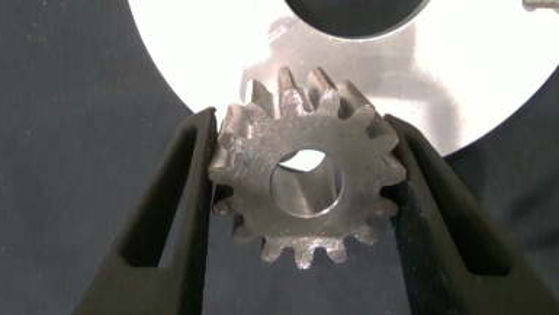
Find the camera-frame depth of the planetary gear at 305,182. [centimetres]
Somewhere near 11.3 centimetres.

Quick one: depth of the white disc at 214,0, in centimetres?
Its depth is about 13.9 centimetres.

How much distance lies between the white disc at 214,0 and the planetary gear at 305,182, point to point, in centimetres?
~6.4 centimetres

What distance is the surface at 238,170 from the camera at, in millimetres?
The depth is 100 millimetres.

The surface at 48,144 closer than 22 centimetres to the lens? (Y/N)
Y

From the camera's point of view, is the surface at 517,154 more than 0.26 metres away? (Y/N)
N

